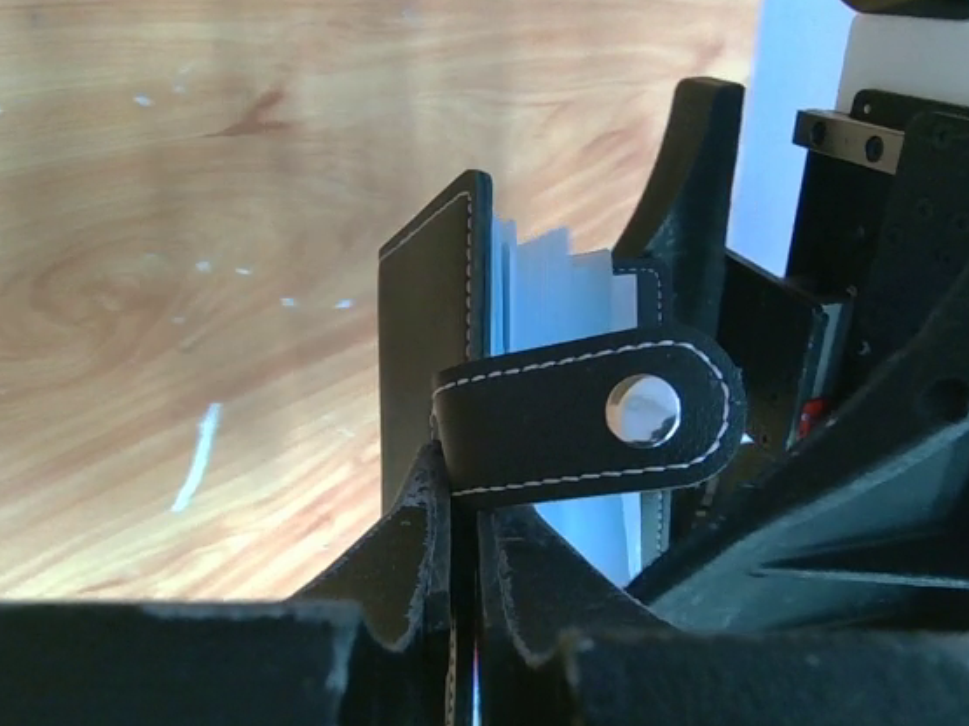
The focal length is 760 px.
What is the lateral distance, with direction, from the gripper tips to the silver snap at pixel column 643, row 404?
2 cm to the right.

